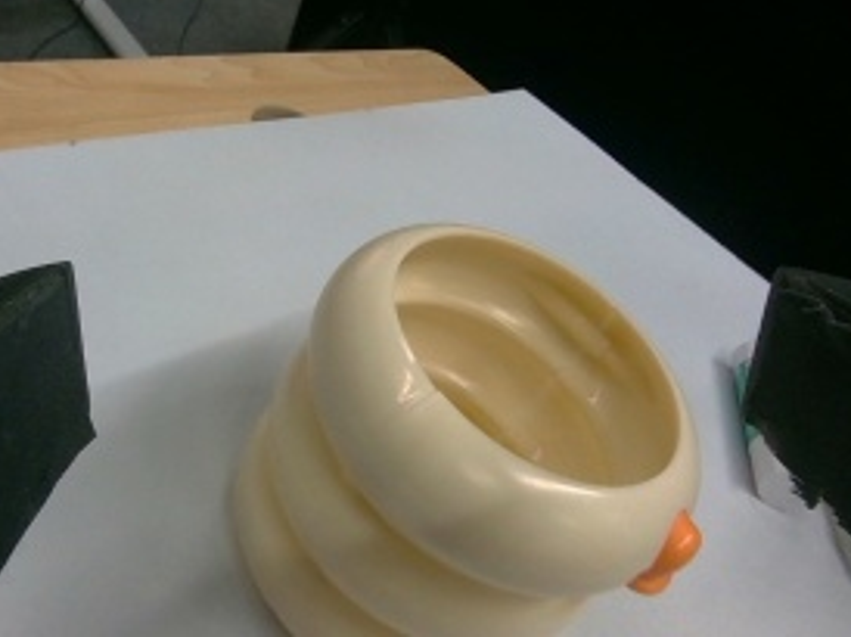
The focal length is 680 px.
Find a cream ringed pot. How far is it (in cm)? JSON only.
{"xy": [470, 436], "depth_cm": 13.3}
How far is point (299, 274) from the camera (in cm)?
30.1
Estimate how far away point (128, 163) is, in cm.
31.1
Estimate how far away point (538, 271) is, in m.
0.196
